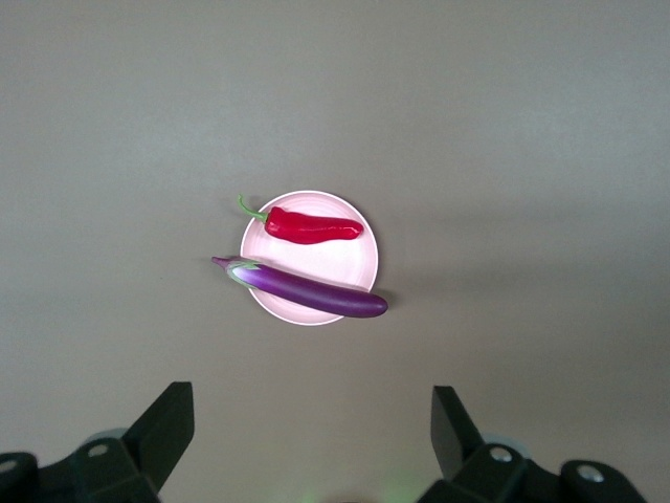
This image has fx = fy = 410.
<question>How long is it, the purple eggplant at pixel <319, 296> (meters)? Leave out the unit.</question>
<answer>0.236</answer>
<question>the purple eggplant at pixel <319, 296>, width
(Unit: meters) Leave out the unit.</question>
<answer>0.036</answer>
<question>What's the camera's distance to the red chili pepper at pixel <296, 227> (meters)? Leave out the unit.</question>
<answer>0.557</answer>
